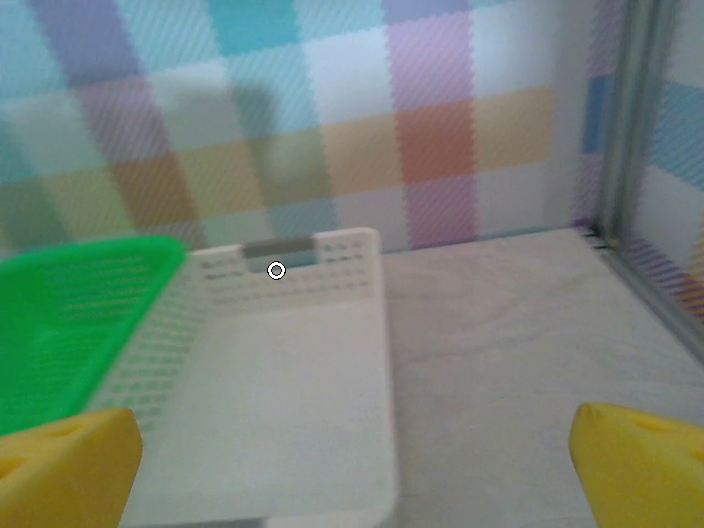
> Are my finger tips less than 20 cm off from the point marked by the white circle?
nope
